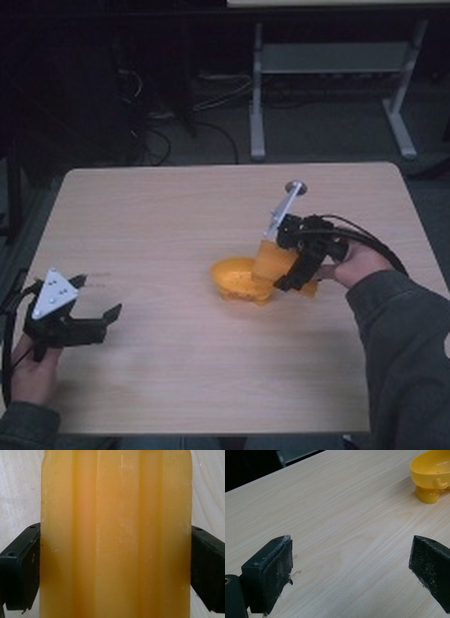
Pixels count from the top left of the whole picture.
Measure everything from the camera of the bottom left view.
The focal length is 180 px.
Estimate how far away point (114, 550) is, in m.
0.077
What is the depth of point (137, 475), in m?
0.078
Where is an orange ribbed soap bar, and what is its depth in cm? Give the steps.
Location: (116, 531)
Endpoints: (40, 529), (190, 531)
Size in the image = √((190 − 40)² + (531 − 529)²) = 150 px
True size ≈ 6.7 cm
Distance from the camera = focal length × true size / size in the image = 180 × 6.7 / 150 = 8.0 cm
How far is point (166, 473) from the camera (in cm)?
7.8
